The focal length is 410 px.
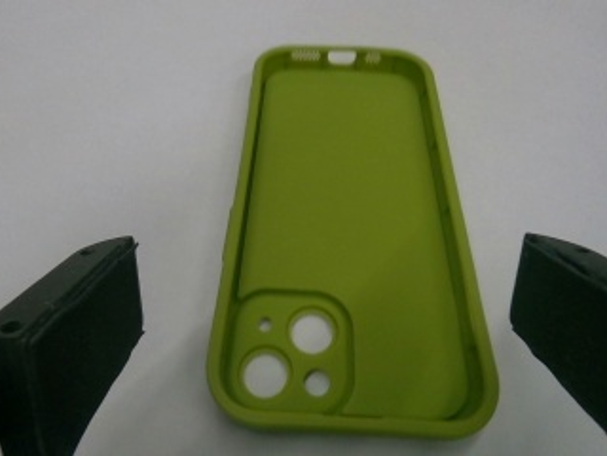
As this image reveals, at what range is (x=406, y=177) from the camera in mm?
159

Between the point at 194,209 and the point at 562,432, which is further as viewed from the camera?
the point at 194,209

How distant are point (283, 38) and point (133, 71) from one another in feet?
0.24

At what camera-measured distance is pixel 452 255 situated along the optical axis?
13.9 cm

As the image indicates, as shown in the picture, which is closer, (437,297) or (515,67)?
(437,297)

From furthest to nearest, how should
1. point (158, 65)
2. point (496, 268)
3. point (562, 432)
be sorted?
point (158, 65) → point (496, 268) → point (562, 432)

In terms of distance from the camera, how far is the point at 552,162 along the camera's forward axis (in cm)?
16.8

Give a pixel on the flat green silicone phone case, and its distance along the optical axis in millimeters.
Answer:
(351, 236), 145 millimeters

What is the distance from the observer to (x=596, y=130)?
7.05 inches

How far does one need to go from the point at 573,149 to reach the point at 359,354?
0.416 feet

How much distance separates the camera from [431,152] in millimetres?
165

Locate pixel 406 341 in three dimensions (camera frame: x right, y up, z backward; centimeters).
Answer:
(3.1, -3.4, -12.6)

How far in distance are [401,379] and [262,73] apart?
0.13 m

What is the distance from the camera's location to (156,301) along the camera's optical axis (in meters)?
0.13

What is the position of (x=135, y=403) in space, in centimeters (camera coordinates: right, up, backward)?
(-4.7, -4.9, -11.3)

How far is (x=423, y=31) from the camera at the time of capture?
0.21 m

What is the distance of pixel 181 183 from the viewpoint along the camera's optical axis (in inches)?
6.08
